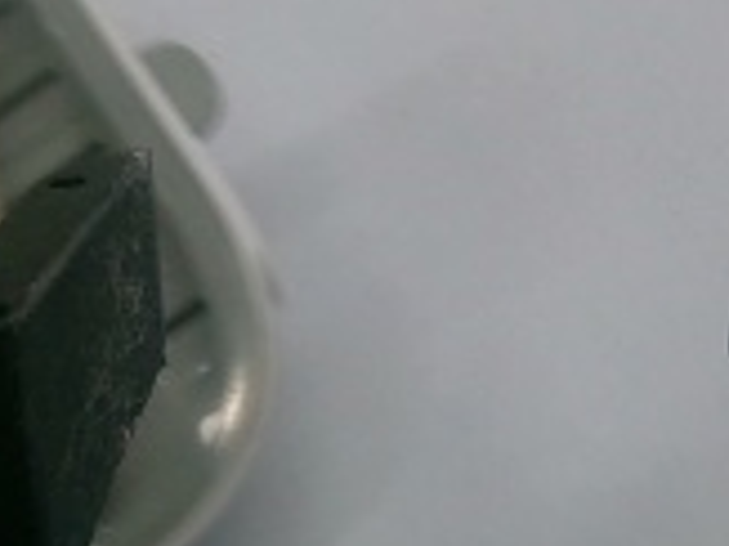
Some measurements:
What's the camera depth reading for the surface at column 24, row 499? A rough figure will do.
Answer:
0.08m
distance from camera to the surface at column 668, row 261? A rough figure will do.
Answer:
0.21m
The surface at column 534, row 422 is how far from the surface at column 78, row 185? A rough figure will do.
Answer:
0.12m
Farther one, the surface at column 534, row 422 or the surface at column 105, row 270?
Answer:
The surface at column 534, row 422
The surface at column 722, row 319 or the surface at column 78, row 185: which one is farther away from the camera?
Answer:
The surface at column 722, row 319
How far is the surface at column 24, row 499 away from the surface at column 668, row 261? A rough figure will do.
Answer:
0.16m
